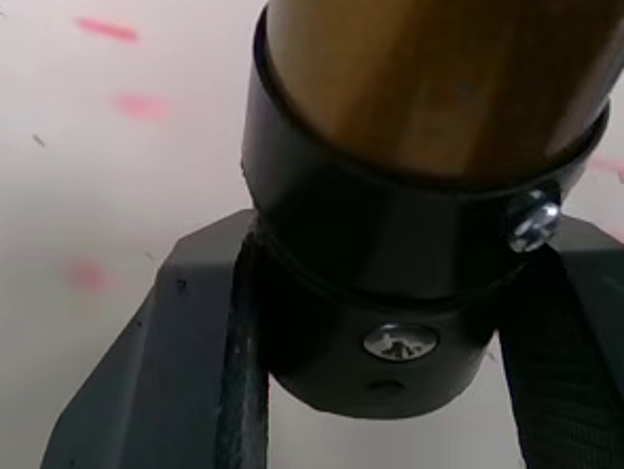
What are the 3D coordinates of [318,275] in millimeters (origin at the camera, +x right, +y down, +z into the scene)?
(1, 4, 77)

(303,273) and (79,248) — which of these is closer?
(303,273)

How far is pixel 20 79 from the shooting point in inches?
5.36

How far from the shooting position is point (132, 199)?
5.06 inches

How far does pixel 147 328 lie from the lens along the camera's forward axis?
0.226ft

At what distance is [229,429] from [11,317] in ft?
0.20

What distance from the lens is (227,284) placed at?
73 millimetres

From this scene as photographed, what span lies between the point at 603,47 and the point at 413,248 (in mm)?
22

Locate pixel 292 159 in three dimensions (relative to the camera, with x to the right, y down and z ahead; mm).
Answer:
(-2, -6, 69)

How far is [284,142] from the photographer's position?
0.224 feet

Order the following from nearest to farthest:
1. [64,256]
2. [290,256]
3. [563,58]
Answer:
1. [563,58]
2. [290,256]
3. [64,256]

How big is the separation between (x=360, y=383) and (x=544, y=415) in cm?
1.8

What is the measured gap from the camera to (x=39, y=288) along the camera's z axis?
11.6cm

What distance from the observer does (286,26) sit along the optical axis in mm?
63

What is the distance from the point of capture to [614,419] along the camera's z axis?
0.06 m

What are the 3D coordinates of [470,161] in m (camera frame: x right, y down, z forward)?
(0.012, -0.006, 0.063)

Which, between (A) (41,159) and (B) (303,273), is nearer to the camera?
(B) (303,273)

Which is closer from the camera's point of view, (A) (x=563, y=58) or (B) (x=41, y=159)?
(A) (x=563, y=58)

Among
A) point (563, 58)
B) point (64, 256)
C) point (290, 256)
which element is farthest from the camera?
point (64, 256)

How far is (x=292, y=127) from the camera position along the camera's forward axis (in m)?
0.07
